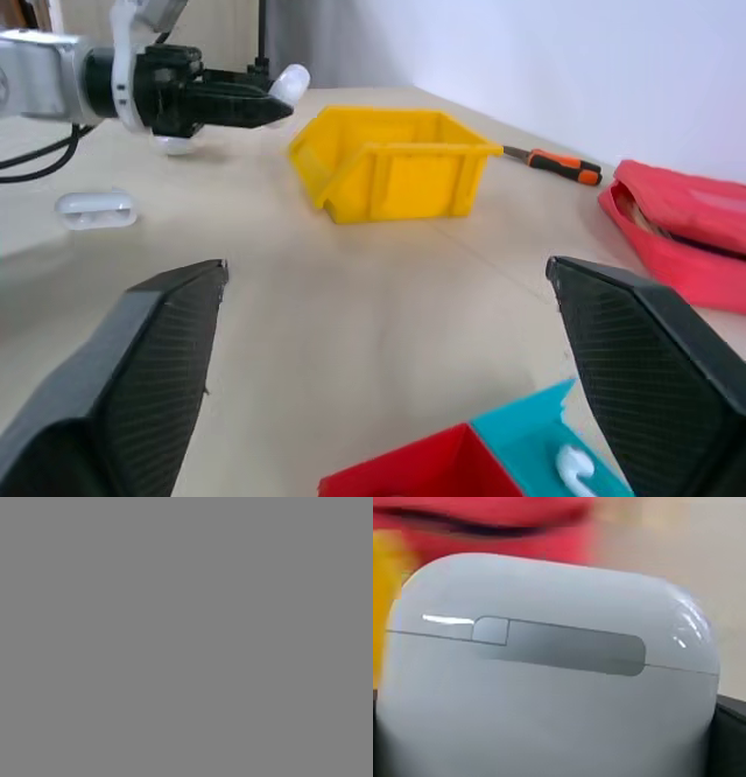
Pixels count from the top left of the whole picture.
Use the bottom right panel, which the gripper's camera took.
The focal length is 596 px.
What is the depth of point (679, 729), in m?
0.086
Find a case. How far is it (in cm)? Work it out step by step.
Location: (543, 703)
Edge pixels: (381, 684), (709, 727)
Size in pixels = √((709 - 381)² + (727 - 684)²) = 331 px
Real size ≈ 4.9 cm
Depth = focal length × real size / size in pixels = 596 × 4.9 / 331 = 8.8 cm
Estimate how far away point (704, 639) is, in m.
0.086
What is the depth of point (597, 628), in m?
0.086
